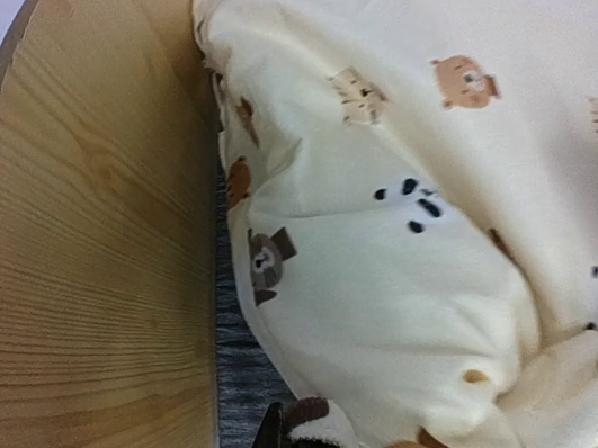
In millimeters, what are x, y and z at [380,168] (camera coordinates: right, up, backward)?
(30, 20, -137)

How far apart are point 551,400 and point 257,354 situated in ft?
0.546

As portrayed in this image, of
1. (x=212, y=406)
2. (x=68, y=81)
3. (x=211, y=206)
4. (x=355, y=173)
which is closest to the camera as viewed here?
(x=68, y=81)

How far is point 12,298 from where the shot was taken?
0.079m

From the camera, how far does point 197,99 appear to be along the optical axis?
241 millimetres

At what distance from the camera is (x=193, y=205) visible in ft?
0.731

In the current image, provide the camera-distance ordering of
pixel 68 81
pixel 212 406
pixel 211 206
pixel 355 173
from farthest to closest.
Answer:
1. pixel 211 206
2. pixel 212 406
3. pixel 355 173
4. pixel 68 81

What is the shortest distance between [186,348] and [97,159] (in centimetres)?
11.5

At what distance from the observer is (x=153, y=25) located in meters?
0.170

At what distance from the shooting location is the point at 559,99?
0.467 ft

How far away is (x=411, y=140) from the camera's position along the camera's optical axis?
0.148 m

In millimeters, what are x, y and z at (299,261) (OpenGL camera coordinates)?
(0, -13, -135)

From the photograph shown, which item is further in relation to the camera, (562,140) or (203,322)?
(203,322)

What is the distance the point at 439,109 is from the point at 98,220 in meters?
0.137

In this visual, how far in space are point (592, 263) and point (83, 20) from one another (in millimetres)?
222

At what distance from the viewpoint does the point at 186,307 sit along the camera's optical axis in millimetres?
201

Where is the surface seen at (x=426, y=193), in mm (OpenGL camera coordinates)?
(45, 11, -131)

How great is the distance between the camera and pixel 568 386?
11.7 centimetres

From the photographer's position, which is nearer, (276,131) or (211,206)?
(276,131)

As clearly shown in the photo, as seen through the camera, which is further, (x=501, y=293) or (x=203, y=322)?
(x=203, y=322)

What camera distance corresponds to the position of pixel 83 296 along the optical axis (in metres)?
0.111

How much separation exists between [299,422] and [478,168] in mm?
113

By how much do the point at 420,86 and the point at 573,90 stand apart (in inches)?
3.15
